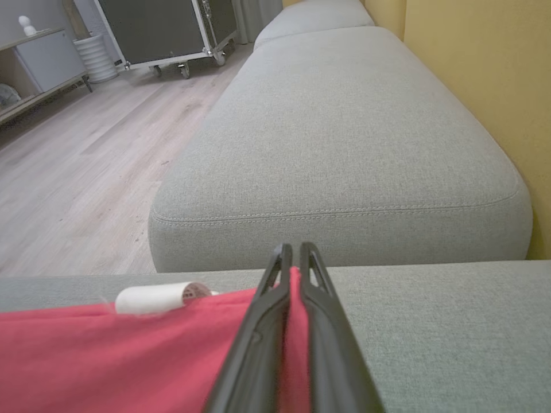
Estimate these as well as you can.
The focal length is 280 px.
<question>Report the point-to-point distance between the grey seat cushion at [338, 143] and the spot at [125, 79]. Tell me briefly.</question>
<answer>Straight line: 2.89 metres.</answer>
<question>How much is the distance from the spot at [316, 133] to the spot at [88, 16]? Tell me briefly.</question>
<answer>About 3.40 metres apart.</answer>
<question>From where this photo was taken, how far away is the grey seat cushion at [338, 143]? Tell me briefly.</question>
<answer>Close to 0.43 metres.</answer>
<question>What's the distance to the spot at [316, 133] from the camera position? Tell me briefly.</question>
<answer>The depth is 0.45 metres.</answer>
